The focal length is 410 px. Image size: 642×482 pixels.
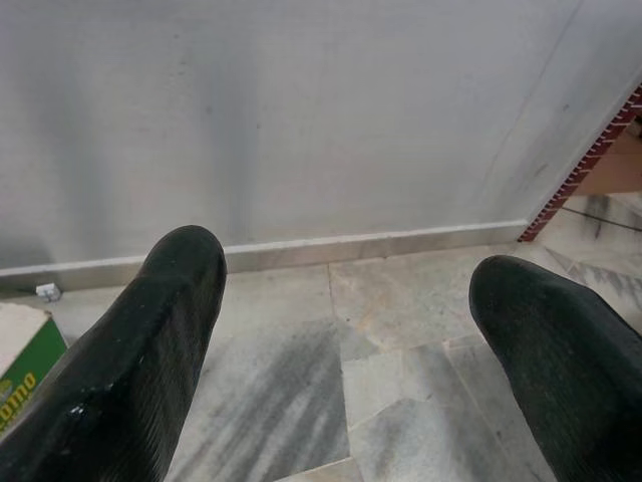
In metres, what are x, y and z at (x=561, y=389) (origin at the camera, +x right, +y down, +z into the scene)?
(0.041, 0.026, 0.070)

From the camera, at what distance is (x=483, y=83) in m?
0.868

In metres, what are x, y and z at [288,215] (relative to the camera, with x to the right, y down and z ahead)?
(-0.086, -0.058, 0.977)

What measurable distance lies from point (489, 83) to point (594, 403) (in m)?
0.940

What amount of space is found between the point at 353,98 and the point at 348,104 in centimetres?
1.5

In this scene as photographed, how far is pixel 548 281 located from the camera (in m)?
0.081

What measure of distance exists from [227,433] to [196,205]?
0.467m

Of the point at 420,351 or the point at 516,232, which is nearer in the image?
the point at 420,351

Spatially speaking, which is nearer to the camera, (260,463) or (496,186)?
(260,463)

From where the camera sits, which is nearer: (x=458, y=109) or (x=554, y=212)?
(x=458, y=109)

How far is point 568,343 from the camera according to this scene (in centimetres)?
6.8

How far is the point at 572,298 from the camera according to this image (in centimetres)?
7.3

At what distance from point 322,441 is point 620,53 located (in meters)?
1.067

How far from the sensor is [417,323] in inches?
41.36

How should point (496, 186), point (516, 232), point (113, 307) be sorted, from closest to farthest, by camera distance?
point (113, 307) < point (496, 186) < point (516, 232)

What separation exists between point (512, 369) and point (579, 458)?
2.1 centimetres

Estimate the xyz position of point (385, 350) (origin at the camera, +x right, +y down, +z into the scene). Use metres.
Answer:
(0.147, 0.267, 0.982)

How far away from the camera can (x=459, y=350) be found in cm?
102.2

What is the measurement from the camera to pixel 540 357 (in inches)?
2.97

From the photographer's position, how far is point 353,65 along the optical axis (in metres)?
0.757

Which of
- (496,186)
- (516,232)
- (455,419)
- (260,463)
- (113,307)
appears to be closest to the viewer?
(113,307)

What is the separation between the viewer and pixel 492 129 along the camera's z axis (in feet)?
3.176

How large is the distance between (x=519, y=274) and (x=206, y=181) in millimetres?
813
